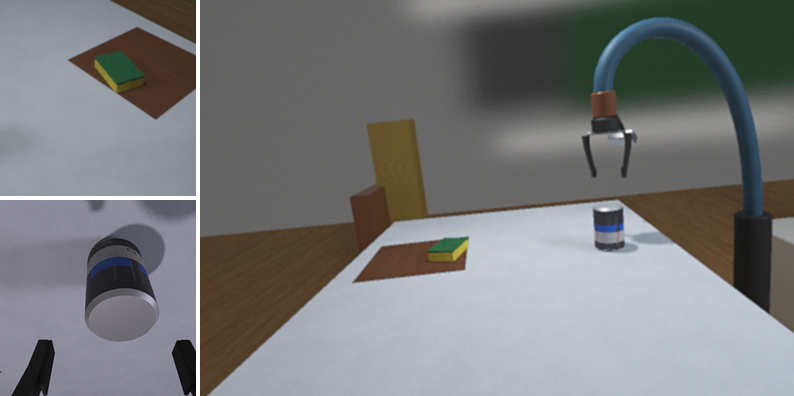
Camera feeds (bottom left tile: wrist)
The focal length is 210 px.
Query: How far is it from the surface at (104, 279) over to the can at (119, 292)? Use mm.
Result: It comes to 26 mm.
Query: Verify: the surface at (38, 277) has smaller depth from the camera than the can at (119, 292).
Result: No.
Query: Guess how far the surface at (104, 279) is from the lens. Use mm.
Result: 202 mm from the camera.
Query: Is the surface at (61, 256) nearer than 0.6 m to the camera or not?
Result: Yes.
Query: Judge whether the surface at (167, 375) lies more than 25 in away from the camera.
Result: No.
